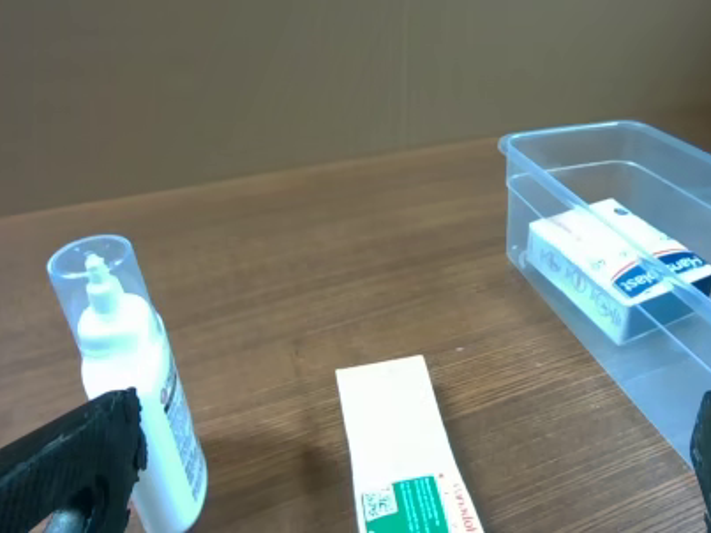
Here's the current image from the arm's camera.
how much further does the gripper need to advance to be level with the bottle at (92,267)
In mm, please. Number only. 107
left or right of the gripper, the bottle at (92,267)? left
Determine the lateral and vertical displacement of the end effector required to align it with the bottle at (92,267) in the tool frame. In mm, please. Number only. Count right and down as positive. -120, 36
